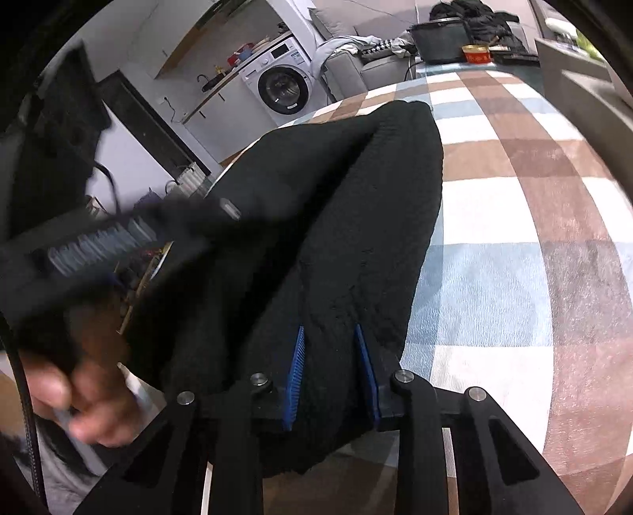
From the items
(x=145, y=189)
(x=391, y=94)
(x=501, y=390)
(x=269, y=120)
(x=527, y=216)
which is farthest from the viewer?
(x=269, y=120)

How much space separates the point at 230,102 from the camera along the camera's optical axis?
221.6 cm

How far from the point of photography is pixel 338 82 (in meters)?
1.692

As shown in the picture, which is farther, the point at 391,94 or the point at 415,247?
the point at 391,94

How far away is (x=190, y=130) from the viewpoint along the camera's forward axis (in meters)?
2.622

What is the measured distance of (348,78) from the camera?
5.294 ft

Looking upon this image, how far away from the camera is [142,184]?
158.4 centimetres

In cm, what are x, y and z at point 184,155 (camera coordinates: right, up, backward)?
(-187.1, 153.9, -256.6)

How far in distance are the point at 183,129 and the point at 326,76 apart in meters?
2.180

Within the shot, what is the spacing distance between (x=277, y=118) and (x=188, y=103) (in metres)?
1.468

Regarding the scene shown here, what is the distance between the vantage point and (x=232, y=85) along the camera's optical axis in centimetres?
200.7

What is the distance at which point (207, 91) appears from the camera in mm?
2288

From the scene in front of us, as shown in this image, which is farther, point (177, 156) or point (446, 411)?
point (177, 156)

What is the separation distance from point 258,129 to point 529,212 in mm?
3120

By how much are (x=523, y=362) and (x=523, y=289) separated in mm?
45

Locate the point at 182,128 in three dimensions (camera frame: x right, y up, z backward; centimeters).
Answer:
(-199.0, 198.4, -252.2)

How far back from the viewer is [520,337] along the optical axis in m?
0.100
